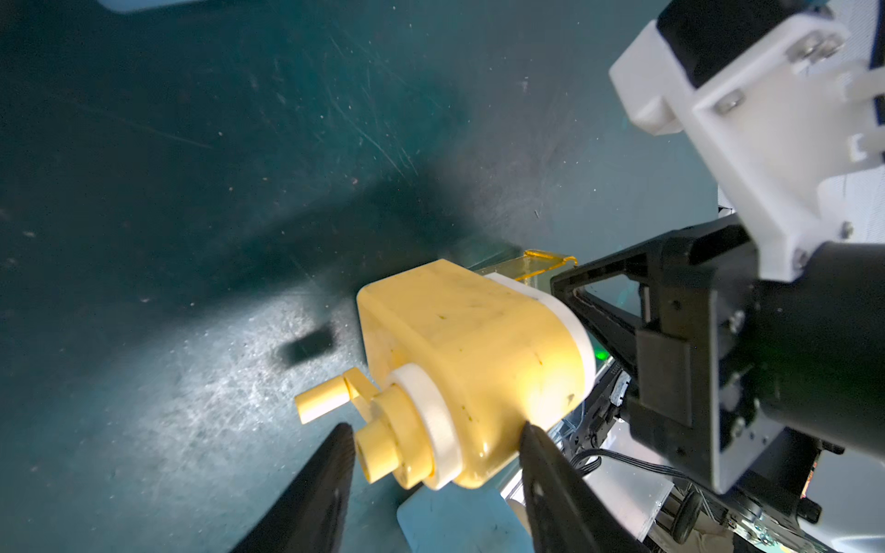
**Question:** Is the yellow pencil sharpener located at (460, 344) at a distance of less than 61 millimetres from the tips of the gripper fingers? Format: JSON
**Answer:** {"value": true}

